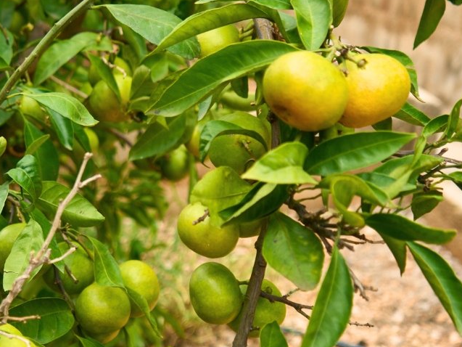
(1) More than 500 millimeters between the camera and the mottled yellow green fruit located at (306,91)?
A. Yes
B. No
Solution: A. Yes
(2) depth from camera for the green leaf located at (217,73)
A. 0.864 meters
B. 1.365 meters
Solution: A. 0.864 meters
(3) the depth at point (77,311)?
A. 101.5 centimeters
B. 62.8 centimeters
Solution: A. 101.5 centimeters
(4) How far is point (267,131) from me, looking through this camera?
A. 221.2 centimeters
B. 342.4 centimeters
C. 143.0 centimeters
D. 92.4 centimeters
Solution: D. 92.4 centimeters
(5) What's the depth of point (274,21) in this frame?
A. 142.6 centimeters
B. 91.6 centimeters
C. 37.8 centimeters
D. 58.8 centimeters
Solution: B. 91.6 centimeters
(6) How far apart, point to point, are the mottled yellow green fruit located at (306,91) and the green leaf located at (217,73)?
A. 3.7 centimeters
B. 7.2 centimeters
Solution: B. 7.2 centimeters
